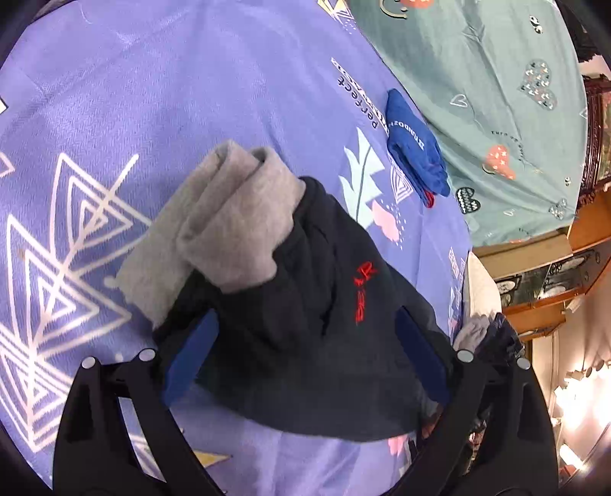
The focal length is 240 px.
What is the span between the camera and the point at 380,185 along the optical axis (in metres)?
0.349

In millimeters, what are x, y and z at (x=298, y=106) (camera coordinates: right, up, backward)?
(-8, 155, -234)

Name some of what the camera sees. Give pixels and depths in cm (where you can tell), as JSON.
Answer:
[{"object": "folded blue garment", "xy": [414, 147], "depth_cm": 38.2}, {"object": "teal sheet", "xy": [496, 95]}]

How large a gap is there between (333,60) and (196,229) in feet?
1.154

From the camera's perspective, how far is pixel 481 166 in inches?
22.58

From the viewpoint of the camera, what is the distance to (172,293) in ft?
0.346

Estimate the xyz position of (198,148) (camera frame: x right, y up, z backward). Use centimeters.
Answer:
(-7.8, 6.9, -14.8)

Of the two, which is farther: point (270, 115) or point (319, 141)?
point (319, 141)

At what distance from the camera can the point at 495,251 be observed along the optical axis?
0.990 m

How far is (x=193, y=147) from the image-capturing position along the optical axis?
0.477ft

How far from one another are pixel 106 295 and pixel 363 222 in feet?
0.904

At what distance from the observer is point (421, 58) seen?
387 mm

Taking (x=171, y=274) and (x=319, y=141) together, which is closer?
(x=171, y=274)

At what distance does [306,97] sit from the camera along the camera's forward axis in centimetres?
24.5

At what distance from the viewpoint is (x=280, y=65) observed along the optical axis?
219mm

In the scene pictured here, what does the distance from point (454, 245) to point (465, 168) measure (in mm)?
265

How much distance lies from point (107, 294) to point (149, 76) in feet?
0.522

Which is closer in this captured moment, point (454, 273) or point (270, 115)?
point (270, 115)
